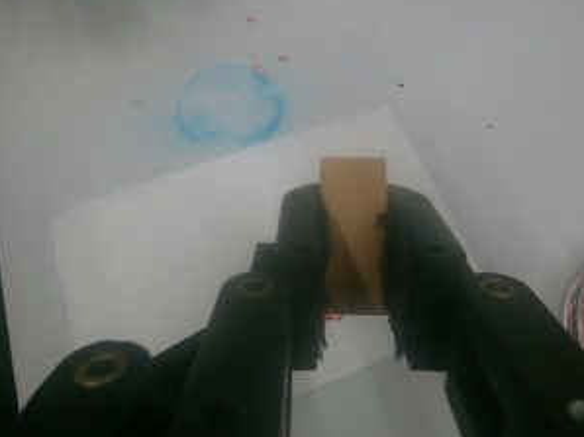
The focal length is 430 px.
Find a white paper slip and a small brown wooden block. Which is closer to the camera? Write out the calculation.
White paper slip: at (153, 243), depth ~ 16.7 cm
Small brown wooden block: at (353, 175), depth ~ 9.7 cm
Compare the depths: 9.7 < 16.7
Answer: small brown wooden block
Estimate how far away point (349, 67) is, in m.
0.203
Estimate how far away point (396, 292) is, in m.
0.085
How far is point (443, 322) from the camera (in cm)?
7.7
